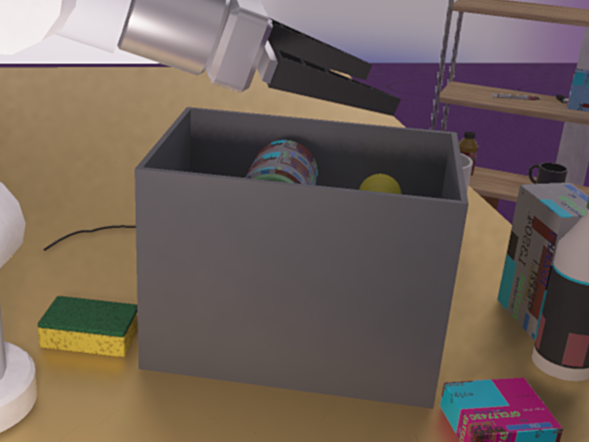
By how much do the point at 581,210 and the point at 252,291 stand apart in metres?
0.375

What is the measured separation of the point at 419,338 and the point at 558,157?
6.706ft

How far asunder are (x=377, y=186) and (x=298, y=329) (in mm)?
176

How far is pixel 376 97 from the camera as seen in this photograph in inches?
21.96

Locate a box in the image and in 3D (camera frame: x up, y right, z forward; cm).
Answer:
(500, 418), at (-18.1, 18.9, 76.1)

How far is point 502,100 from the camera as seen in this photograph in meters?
2.202

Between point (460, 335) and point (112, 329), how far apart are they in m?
0.389

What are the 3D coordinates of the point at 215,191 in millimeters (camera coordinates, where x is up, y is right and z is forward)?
(27, -72, 749)

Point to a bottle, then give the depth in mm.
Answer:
[581,292], 835 mm

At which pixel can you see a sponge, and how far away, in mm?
(88, 325), 851 mm

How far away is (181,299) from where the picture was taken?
80.0cm

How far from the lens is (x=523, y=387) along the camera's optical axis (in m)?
0.809

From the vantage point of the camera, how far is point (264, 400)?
808 millimetres

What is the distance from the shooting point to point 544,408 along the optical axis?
78.0cm

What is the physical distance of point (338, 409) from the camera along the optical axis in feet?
2.638

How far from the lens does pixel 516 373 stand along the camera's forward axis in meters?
0.882

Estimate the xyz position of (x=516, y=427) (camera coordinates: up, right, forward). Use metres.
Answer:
(-0.187, 0.201, 0.751)
